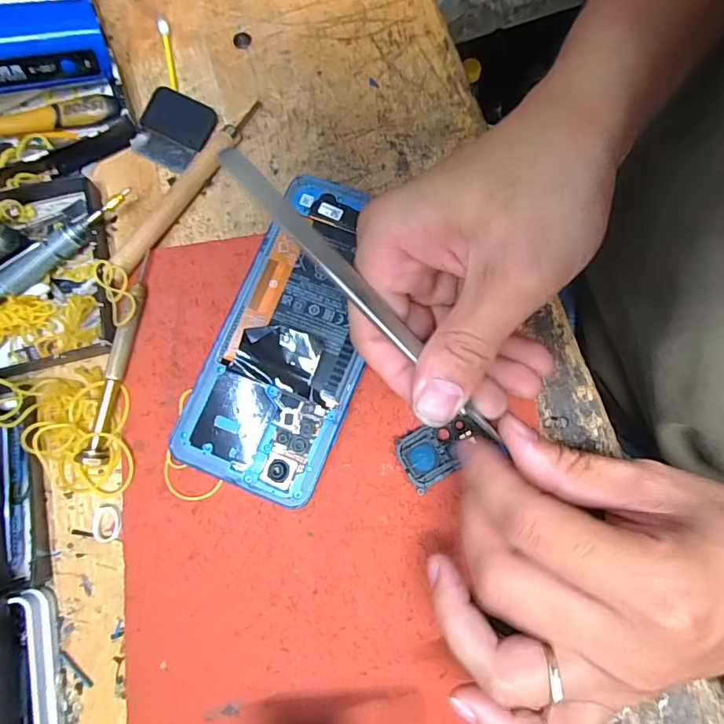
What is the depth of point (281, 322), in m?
0.229
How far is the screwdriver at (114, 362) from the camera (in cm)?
23.7
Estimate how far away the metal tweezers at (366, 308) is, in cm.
17.6
